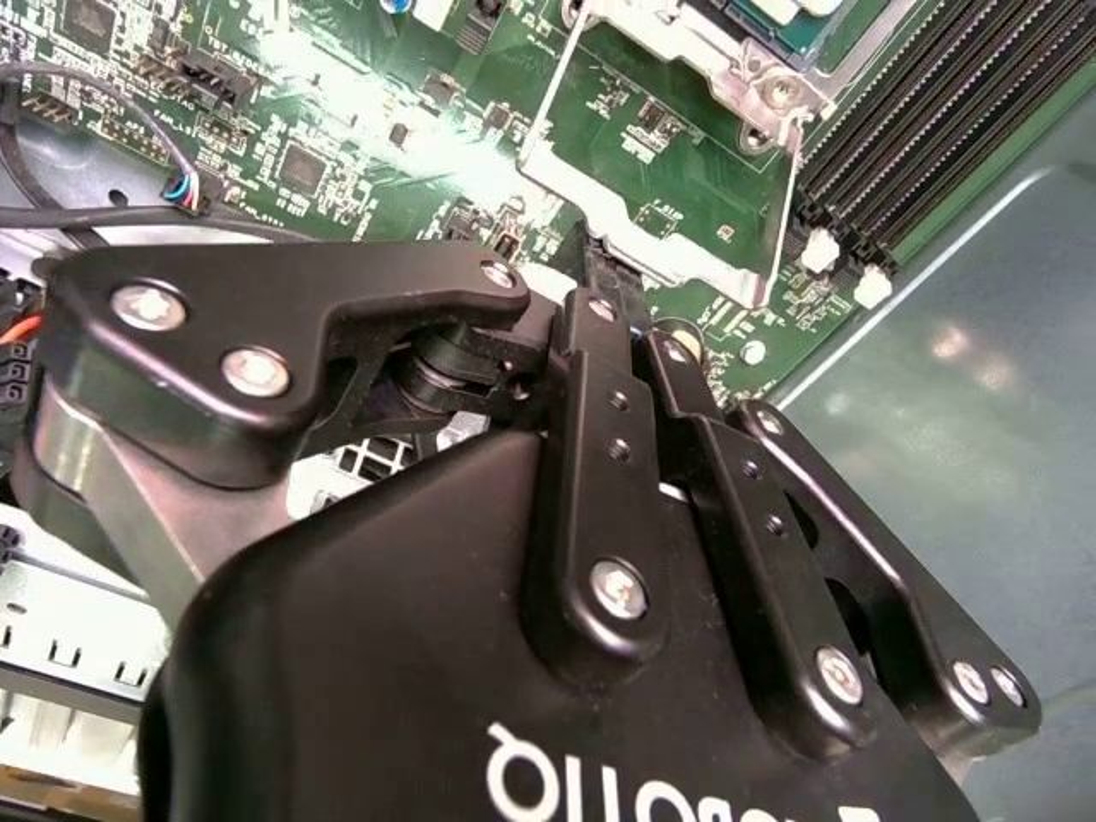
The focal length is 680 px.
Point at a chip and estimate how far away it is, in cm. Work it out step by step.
Location: (302, 172)
Edge pixels: (283, 161), (321, 180)
Apparent size = √((321 - 283)² + (180 - 161)²) = 42 px
Actual size ≈ 1.1 cm
Depth = focal length × actual size / apparent size = 680 × 1.1 / 42 = 17.8 cm
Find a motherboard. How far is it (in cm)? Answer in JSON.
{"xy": [690, 129], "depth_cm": 17.8}
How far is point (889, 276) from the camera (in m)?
0.187
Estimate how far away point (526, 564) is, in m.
0.075
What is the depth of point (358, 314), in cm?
9.3
